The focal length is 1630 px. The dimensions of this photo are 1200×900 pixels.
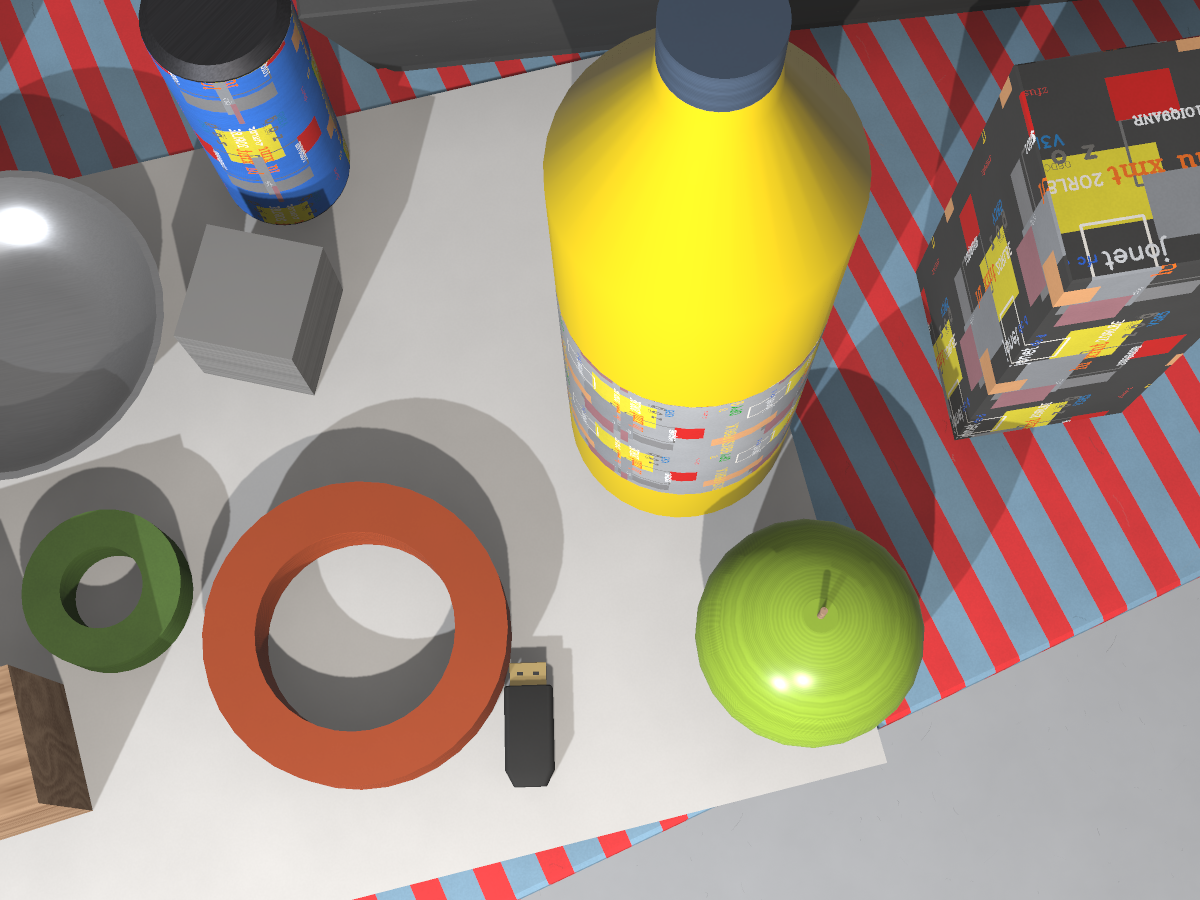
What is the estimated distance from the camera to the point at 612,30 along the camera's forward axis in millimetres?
630

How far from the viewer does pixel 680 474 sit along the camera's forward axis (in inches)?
22.91

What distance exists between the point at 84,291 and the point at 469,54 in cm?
18.7

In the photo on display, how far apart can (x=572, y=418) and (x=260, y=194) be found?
155mm

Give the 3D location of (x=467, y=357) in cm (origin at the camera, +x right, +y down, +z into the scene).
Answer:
(-5.4, -3.8, 66.9)

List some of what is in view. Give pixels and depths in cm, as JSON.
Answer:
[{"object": "plug", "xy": [529, 726], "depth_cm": 62.0}, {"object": "box", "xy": [1071, 241], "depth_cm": 48.9}]

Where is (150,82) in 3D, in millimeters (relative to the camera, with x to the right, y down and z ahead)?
(-194, -159, 705)

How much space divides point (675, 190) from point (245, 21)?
23.2 centimetres

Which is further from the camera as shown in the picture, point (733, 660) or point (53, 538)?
point (53, 538)

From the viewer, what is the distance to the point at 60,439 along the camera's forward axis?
650 mm

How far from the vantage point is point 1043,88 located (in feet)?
1.647

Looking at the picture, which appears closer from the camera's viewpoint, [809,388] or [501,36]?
[501,36]

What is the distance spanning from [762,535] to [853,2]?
0.206 metres

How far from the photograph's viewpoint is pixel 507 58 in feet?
2.300

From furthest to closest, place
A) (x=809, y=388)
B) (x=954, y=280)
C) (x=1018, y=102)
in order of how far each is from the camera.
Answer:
(x=809, y=388)
(x=954, y=280)
(x=1018, y=102)

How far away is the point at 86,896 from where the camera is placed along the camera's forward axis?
2.021 feet

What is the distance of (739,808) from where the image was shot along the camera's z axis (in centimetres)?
141.1

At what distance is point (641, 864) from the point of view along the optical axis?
1400 millimetres
